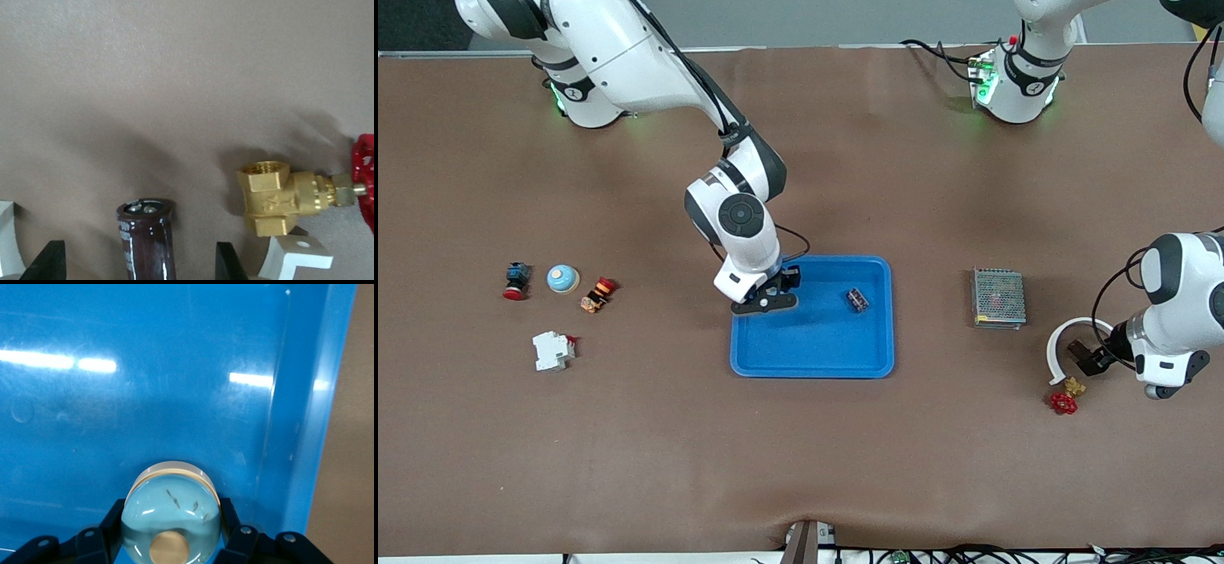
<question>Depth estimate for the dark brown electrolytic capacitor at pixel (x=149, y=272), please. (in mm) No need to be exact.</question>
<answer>159</answer>
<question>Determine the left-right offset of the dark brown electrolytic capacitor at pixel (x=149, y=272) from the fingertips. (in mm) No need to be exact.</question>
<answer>5 to the right</answer>
